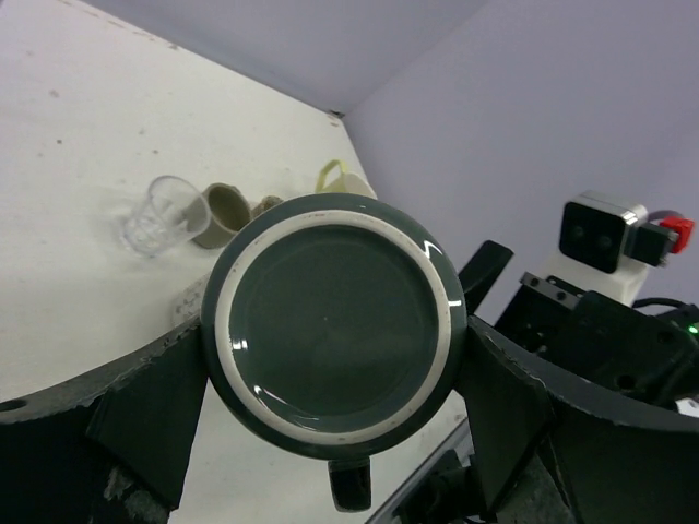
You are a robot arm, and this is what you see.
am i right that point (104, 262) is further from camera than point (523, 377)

yes

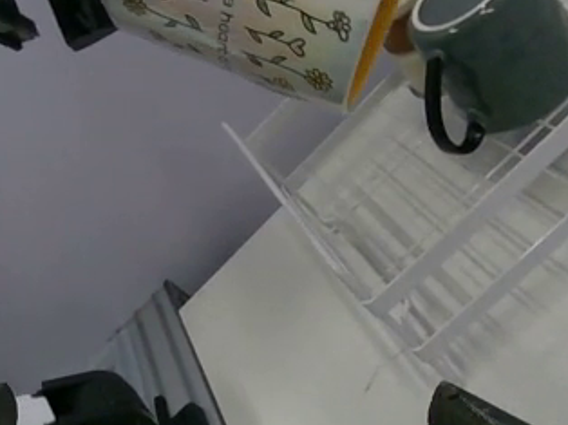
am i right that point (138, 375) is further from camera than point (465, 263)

yes

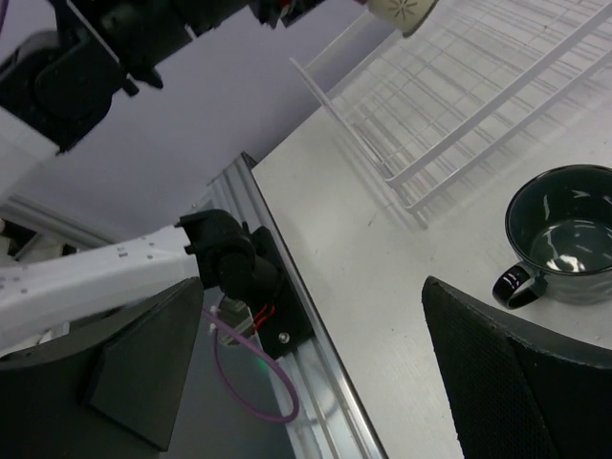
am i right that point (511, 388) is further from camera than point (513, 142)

no

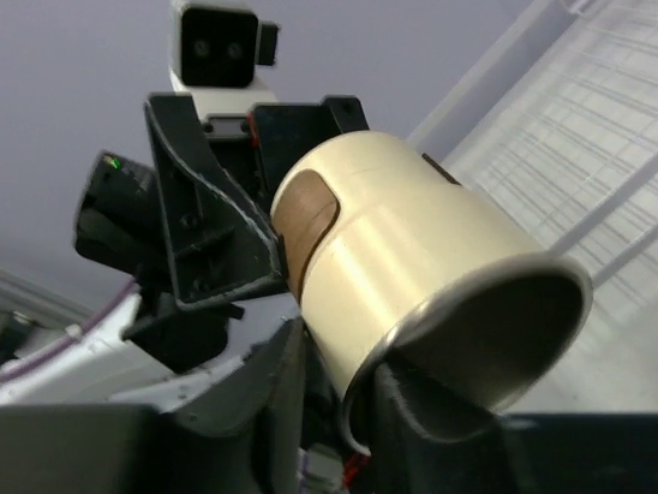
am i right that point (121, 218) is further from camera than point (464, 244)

yes

